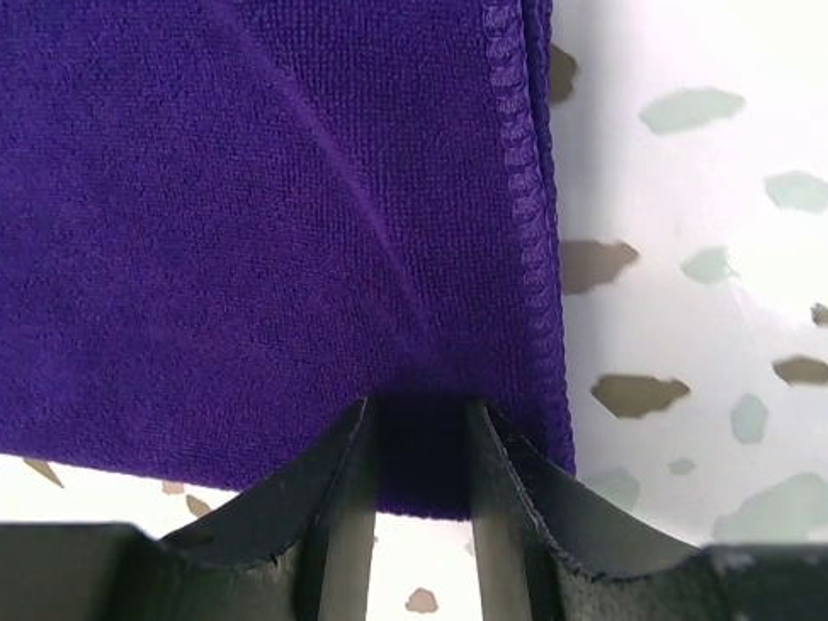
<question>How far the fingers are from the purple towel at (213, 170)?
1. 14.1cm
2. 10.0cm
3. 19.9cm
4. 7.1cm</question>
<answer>4</answer>
